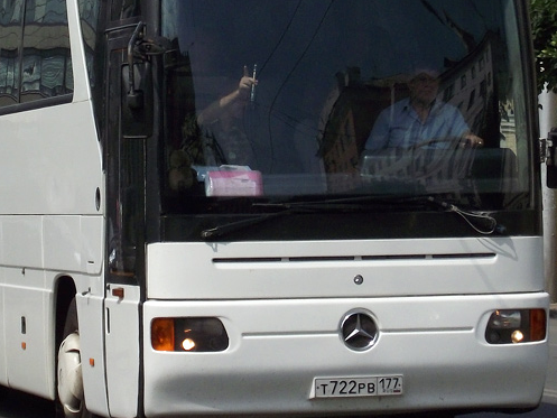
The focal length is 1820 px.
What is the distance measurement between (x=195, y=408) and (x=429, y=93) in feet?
7.23

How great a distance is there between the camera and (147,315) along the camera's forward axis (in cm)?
991

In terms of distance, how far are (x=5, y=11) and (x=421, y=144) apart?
4.44 meters

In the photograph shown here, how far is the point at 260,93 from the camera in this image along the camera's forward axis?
10.1 m

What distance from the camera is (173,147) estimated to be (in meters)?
9.95

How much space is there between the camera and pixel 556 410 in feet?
46.6

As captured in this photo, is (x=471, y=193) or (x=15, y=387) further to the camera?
(x=15, y=387)

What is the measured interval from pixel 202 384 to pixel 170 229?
859 millimetres

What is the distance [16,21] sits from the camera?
13066 mm

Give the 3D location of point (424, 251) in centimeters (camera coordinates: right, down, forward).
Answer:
(82, 24, 1021)

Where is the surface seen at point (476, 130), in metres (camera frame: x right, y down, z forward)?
(1.13, -0.45, 10.36)

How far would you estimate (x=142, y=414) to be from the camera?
10006mm

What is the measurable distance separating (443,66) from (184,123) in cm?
156

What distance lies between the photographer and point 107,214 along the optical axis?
10.6 metres

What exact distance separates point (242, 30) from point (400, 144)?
3.57 ft

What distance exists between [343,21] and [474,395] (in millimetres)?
2238

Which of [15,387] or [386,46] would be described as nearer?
[386,46]

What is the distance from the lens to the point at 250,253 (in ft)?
32.6

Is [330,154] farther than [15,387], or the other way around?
[15,387]

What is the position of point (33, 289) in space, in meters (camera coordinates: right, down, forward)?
(-1.67, 0.55, 12.40)

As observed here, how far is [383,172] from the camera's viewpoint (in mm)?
10130
